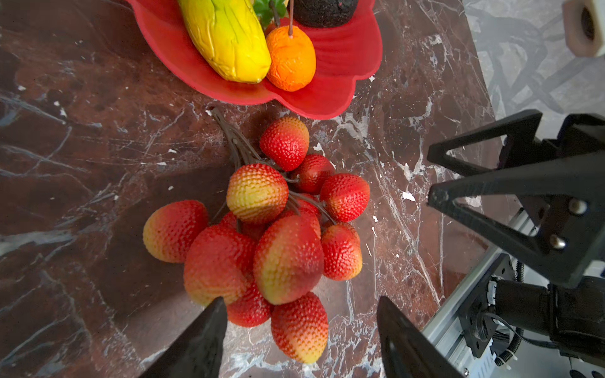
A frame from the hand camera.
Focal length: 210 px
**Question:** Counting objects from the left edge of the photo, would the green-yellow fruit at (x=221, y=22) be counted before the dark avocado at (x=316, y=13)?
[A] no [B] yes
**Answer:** B

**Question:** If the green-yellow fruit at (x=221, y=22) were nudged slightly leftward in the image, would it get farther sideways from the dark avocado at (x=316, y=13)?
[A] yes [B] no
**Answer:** A

